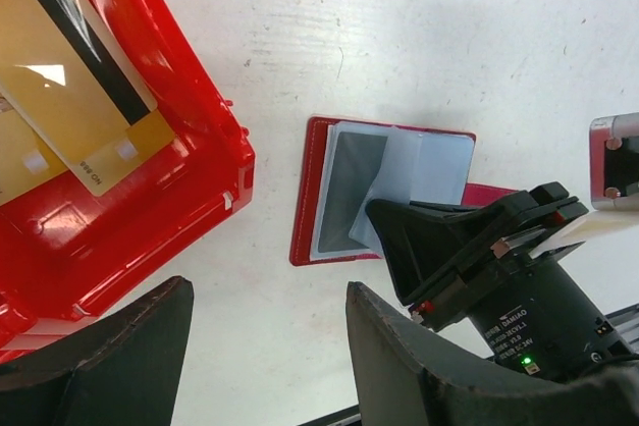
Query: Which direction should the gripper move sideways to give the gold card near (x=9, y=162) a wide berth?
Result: Right
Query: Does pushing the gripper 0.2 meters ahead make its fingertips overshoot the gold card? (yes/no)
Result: Yes
